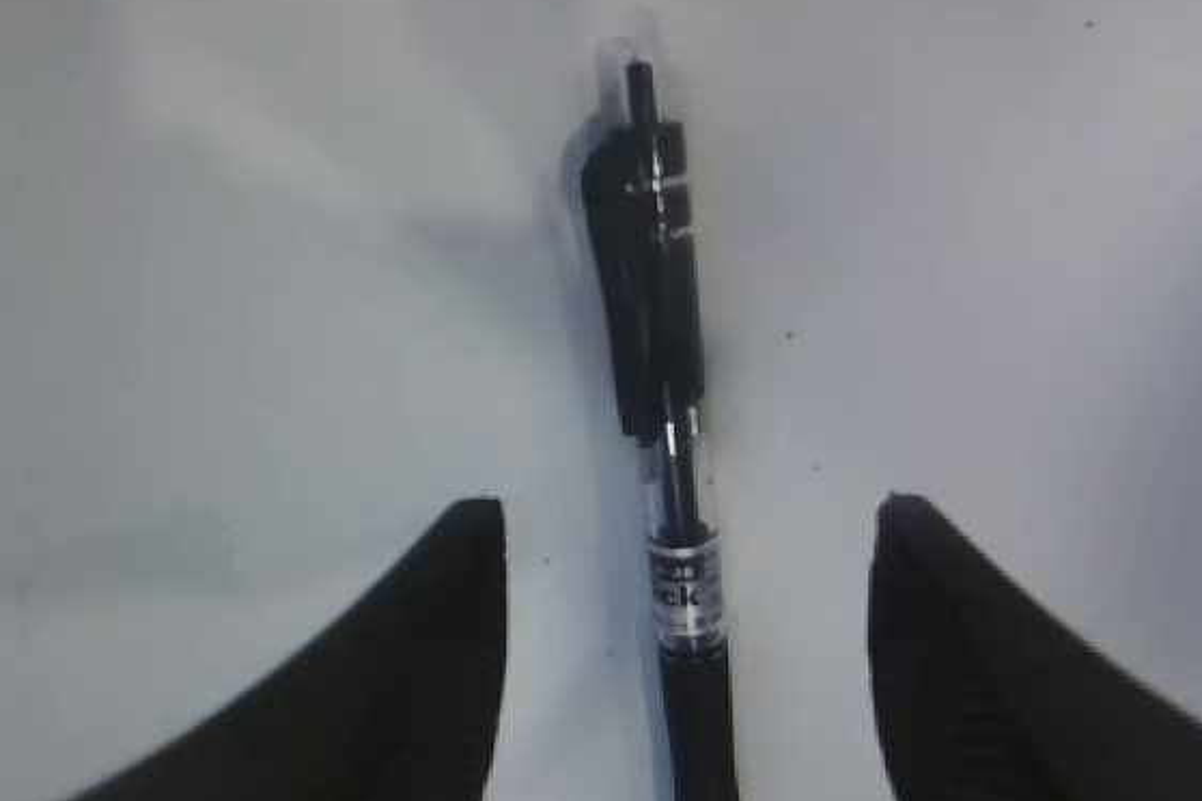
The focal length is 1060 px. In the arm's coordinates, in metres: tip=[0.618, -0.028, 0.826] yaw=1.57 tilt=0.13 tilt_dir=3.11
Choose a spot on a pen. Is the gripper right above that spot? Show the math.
Pen: at (664, 461)
Spot straight below the gripper: (686, 429)
Offset right in the picture ~ -0.004 m
Offset up in the picture ~ -0.006 m
Picture right, in the arm's axes = (cos(yaw), sin(yaw)) = (cos(1.57), sin(1.57)) = (0.001, 1.000)
Picture up, in the arm's axes = (-sin(yaw), cos(yaw)) = (-1.000, 0.001)
Move = offset right * picture right + offset up * picture up = -0.004 * (0.001, 1.000) + (-0.006) * (-1.000, 0.001) = (0.006, -0.004) m
Goal = tip + move = (0.618, -0.028) + (0.006, -0.004) = (0.624, -0.032) m
Length of the move = sqrt(0.006**2 + (-0.004)**2) = 0.007 m
Lined up (within 0.02 m)? 0.007 < 0.02, so yes
